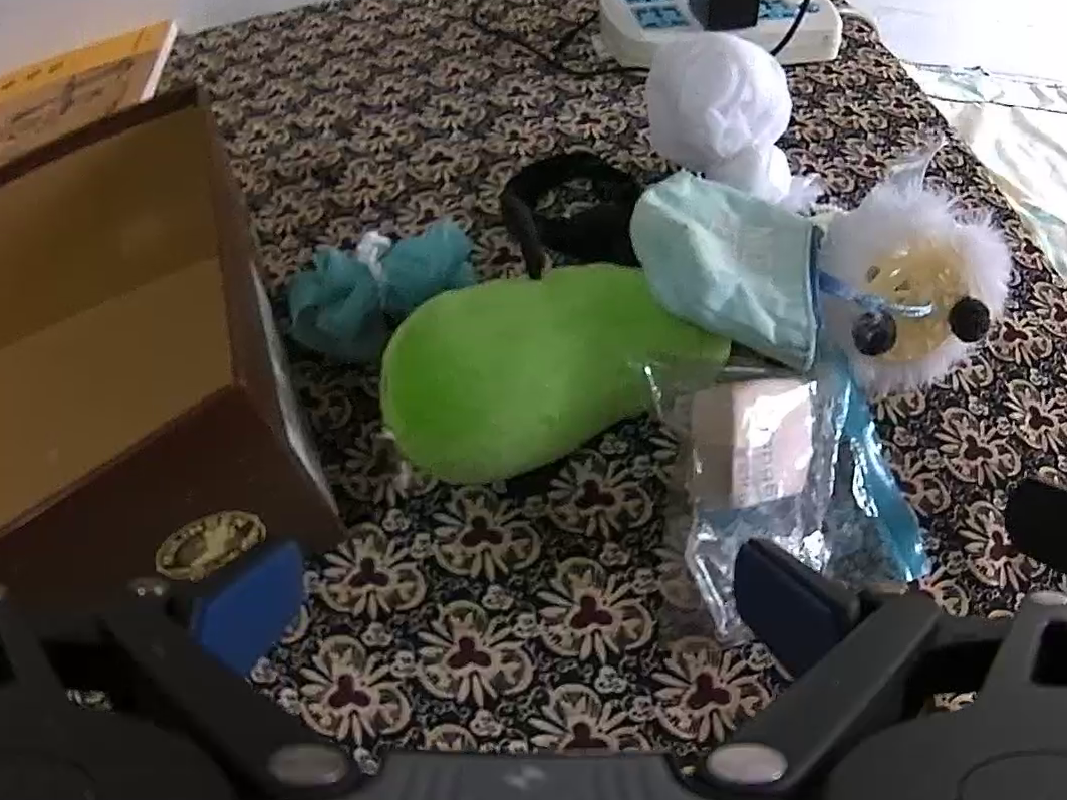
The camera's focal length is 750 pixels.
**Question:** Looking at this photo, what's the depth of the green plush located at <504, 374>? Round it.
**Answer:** 26 centimeters

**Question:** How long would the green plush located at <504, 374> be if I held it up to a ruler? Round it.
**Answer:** 11 centimeters

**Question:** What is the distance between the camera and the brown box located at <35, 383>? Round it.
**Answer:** 34 centimeters

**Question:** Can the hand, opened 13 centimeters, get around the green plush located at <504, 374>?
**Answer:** yep

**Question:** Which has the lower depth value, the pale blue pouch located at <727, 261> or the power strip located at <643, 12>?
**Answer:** the pale blue pouch

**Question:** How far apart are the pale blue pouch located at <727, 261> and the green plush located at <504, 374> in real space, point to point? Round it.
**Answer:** 9 centimeters

